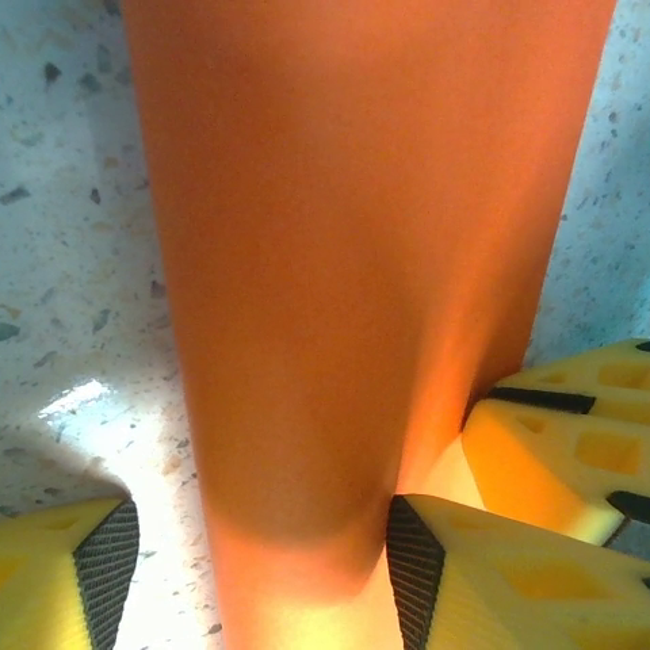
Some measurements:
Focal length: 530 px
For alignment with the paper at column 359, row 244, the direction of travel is right.
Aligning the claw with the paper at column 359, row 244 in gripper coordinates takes 1.5 cm right and 4.8 cm up.
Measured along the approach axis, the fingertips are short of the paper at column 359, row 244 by 0.7 cm.
